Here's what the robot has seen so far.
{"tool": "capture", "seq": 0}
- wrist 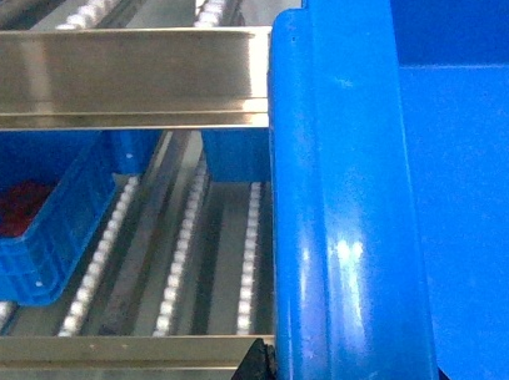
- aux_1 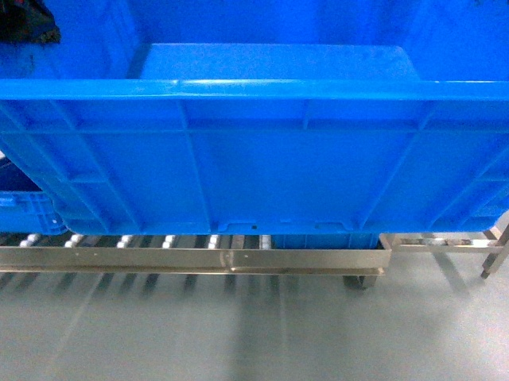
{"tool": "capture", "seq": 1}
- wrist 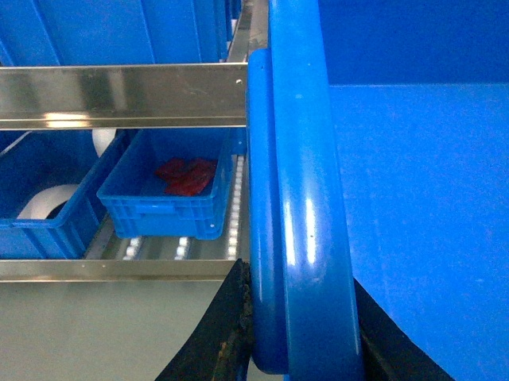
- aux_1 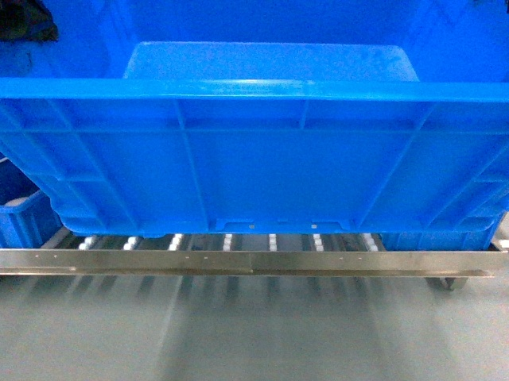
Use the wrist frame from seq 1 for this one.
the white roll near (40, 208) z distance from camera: 39.6 inches
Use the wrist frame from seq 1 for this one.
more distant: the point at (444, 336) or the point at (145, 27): the point at (145, 27)
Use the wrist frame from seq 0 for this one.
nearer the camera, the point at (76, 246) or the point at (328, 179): the point at (328, 179)
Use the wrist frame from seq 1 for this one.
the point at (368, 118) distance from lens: 10.9 inches
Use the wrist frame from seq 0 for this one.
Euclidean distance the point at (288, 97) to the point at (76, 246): 40.7 inches
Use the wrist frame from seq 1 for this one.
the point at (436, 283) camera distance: 8.7 inches
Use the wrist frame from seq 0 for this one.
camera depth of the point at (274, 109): 3.4 inches
